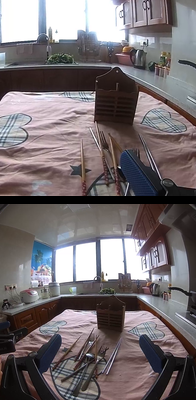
The actual distance between the lone chopstick at column 83, row 182 and point column 179, row 116 is close to 0.54 metres.
The actual distance between point column 9, row 15 and point column 139, row 22 is close to 1.84 metres.
The actual distance between point column 39, row 171 and point column 2, row 66 is close to 1.58 metres.
The actual distance between point column 7, row 5 and point column 177, row 66 is close to 2.35 metres.
Of the two, the lone chopstick at column 83, row 182 and point column 179, row 116, the one nearest the camera is the lone chopstick at column 83, row 182.
Of point column 177, row 66 and point column 39, row 171, the camera is closer to point column 39, row 171.
Point column 9, row 15 has a depth from the camera of 1.78 metres.
